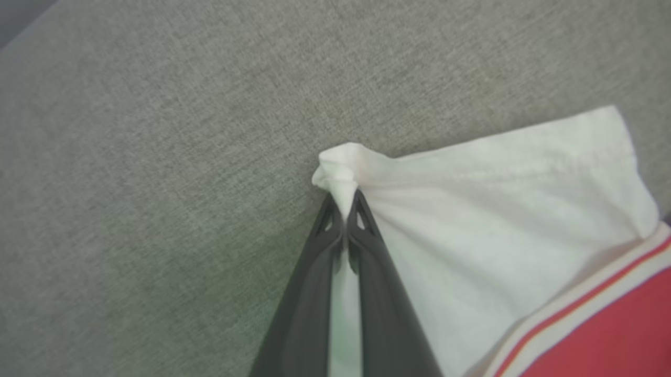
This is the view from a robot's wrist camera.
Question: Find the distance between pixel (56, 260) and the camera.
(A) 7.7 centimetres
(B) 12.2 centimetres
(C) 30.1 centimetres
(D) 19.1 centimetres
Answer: A

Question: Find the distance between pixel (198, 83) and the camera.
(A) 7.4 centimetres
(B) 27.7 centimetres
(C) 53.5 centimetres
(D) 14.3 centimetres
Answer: A

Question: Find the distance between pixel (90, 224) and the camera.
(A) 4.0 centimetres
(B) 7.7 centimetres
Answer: B

